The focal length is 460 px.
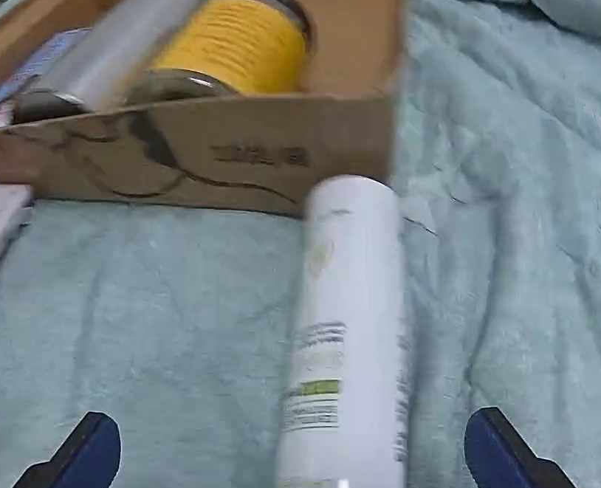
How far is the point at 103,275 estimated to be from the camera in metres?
0.24

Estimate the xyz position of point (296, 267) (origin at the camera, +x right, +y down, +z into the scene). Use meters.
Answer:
(-0.002, 0.012, 0.223)

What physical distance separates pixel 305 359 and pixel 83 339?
12.5 cm

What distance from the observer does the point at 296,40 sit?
25.9cm

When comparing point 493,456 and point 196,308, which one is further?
point 196,308

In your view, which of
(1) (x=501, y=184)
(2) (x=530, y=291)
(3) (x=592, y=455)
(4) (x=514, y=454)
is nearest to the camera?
(4) (x=514, y=454)

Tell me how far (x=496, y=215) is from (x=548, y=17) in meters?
0.35

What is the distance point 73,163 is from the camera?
25.5cm

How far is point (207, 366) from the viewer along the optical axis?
0.19 m

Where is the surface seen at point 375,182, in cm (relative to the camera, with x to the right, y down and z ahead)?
(3.5, -2.9, 20.8)

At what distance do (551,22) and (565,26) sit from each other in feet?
0.06

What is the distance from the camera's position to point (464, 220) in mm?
219

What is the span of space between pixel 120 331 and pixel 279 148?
120 millimetres

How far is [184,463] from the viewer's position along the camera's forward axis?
0.534ft

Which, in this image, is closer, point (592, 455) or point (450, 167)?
point (592, 455)

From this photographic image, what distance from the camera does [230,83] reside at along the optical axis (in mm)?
216

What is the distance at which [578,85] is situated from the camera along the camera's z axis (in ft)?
1.03

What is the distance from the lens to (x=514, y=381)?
16.5 cm

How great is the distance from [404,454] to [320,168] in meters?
0.14

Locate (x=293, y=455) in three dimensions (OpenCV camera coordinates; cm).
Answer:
(-0.2, 7.0, 13.8)

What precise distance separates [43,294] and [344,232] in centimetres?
17.6

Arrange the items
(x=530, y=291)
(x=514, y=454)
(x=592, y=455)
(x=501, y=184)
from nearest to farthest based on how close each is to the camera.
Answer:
(x=514, y=454) < (x=592, y=455) < (x=530, y=291) < (x=501, y=184)

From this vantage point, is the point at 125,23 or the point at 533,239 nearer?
the point at 533,239
